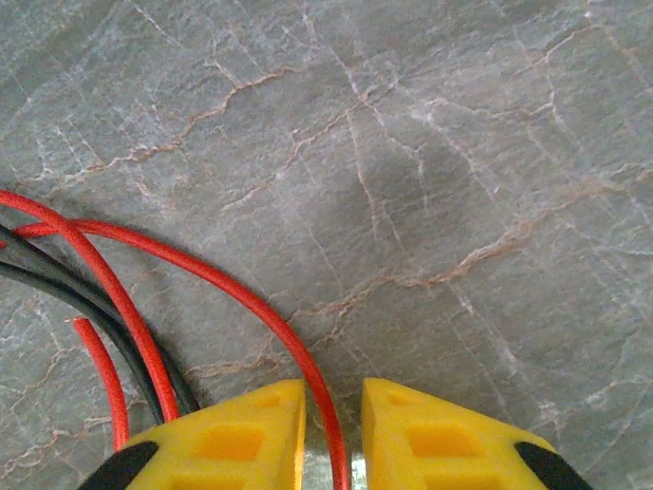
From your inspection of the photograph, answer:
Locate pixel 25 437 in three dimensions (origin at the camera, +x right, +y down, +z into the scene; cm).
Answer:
(-7.9, 5.1, 11.0)

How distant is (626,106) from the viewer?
78 millimetres

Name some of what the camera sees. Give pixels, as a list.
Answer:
- red cable [268, 309]

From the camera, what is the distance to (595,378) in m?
0.084

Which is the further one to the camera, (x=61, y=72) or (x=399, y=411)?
(x=61, y=72)

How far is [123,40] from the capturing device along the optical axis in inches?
3.68

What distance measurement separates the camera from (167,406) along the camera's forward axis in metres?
0.095

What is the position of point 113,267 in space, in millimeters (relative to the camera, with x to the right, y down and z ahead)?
(-51, 6, 100)

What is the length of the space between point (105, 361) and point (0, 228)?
41mm

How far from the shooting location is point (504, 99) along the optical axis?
3.21 inches

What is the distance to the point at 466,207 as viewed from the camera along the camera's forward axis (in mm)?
85

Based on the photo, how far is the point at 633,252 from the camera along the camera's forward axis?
0.081 metres

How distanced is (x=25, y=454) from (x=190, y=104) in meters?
0.102

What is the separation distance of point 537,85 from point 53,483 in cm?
15.1

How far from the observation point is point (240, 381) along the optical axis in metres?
0.098

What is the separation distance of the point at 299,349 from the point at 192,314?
0.089ft

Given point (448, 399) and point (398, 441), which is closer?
point (398, 441)

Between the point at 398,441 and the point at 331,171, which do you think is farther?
the point at 331,171
